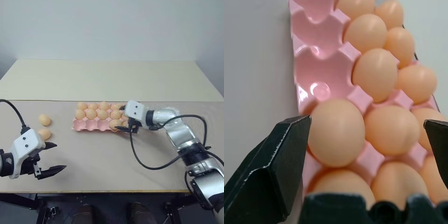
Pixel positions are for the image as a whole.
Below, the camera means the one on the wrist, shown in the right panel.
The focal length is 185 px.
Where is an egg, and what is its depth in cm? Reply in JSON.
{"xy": [336, 131], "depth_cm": 11.1}
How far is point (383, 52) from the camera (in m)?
0.158
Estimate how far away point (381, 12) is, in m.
0.203
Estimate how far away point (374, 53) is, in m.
0.157
